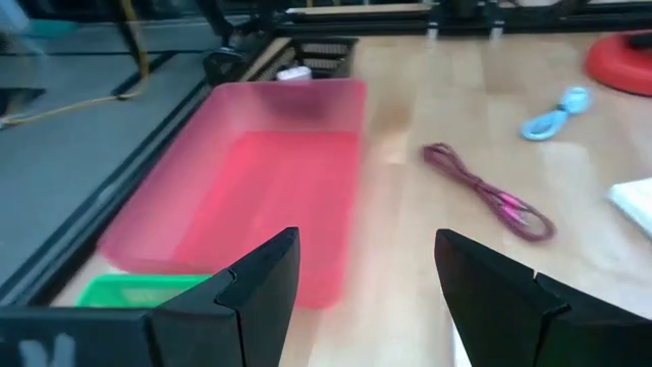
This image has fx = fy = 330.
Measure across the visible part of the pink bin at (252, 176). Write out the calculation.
Real size: about 19.4 cm
Edges: (156, 166), (355, 197)
Apparent size = sqrt((355 - 156)^2 + (197 - 166)^2) = 201 px
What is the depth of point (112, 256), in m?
0.24
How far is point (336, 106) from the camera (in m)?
0.40
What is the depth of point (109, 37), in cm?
331.0
